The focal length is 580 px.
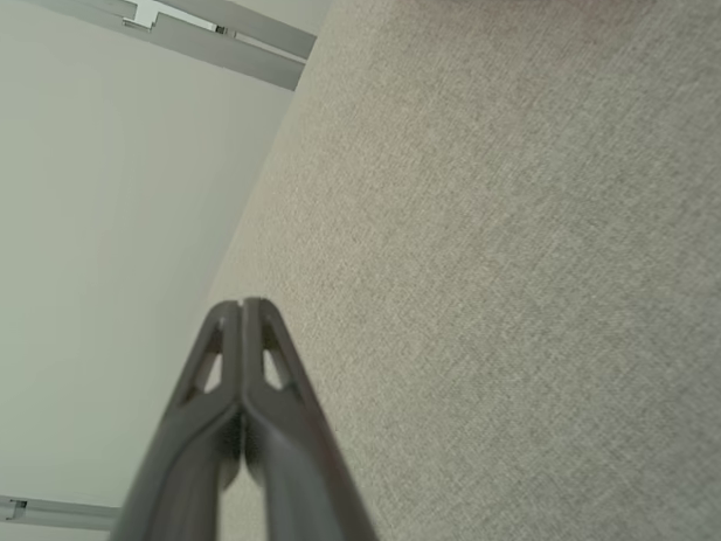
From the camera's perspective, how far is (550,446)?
0.186 m

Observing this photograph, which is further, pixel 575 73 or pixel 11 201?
pixel 11 201

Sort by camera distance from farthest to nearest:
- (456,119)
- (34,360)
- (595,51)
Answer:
(34,360)
(456,119)
(595,51)

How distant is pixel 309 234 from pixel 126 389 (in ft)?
2.548

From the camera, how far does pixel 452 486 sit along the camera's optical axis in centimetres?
21.2

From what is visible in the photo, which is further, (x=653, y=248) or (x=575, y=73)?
(x=575, y=73)

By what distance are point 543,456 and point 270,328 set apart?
123 mm

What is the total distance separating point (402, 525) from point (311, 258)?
152 millimetres

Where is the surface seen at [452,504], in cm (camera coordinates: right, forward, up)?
(3.1, 21.1, -8.1)

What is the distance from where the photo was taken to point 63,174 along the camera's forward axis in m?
0.726

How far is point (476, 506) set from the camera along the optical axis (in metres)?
0.203

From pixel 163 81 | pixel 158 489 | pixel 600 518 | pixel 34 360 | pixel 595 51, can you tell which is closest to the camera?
pixel 158 489

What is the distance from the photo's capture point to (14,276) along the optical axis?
78.2 centimetres

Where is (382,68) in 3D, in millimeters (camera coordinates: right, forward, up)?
(11, 314, 106)

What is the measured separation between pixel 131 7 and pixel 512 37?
574 mm

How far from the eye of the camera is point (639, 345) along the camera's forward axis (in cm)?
17.3

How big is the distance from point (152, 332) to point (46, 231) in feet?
0.823

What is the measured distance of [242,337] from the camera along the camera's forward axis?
92mm

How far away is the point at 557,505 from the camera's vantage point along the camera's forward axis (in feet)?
0.598

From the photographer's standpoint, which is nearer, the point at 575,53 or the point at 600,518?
the point at 600,518

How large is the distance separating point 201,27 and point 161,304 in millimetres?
434

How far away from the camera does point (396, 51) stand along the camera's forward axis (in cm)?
30.4

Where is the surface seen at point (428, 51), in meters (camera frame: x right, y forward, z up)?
(0.030, 0.279, 0.100)
